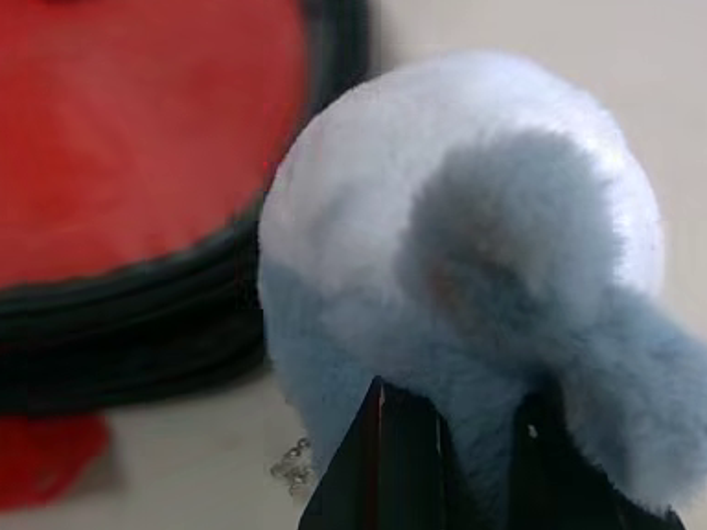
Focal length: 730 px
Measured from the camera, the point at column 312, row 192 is 98 millimetres away.
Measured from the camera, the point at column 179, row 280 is 147 millimetres away.
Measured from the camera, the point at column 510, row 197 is 65 millimetres away.
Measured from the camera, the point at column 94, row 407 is 147 millimetres away.
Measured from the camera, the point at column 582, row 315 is 65 millimetres away.
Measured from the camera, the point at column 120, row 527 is 136 millimetres away.
